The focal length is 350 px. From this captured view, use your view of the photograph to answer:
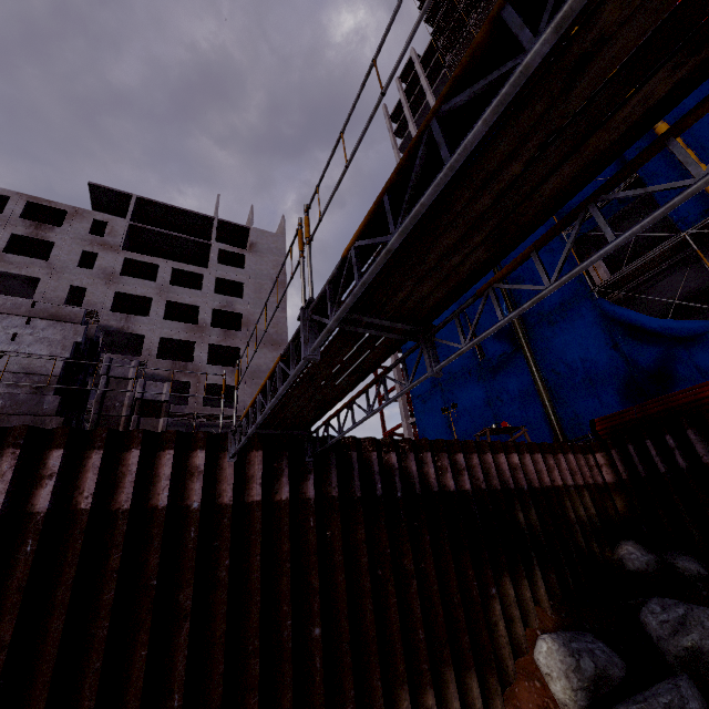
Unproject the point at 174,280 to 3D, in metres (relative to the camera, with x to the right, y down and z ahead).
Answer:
(-18.87, -7.72, 37.16)

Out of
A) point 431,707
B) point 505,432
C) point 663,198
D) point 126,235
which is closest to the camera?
point 431,707

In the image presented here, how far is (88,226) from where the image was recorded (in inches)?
1293

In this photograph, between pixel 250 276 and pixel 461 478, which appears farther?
pixel 250 276

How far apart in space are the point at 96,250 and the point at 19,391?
108 ft

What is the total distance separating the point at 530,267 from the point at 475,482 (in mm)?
17130

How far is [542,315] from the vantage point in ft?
66.9

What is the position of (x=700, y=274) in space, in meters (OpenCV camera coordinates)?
(16.59, -3.85, 16.98)

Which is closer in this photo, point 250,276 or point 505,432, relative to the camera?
point 505,432

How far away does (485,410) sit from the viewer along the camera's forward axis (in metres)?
23.1

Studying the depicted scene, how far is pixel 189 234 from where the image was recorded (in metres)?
41.9

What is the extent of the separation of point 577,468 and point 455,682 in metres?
7.01

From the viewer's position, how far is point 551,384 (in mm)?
19359

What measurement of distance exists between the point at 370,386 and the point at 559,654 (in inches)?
246

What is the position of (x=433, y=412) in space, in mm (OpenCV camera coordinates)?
(6183, 4540, 27672)

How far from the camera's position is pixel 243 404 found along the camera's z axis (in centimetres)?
3153

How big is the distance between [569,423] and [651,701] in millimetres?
14624

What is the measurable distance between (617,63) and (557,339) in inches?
786

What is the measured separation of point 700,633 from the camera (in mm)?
6035

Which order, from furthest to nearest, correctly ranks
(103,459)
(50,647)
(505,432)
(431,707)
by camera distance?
(505,432)
(431,707)
(103,459)
(50,647)

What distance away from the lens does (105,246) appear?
32.7 meters

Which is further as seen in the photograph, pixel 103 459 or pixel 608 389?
pixel 608 389

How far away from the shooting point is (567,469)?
10.5 meters
